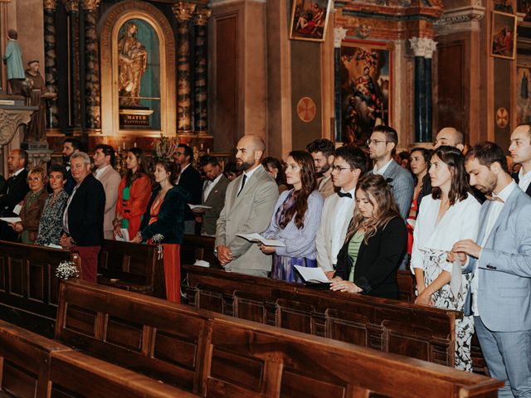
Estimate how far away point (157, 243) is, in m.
7.621
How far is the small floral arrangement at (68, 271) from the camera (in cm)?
568.0
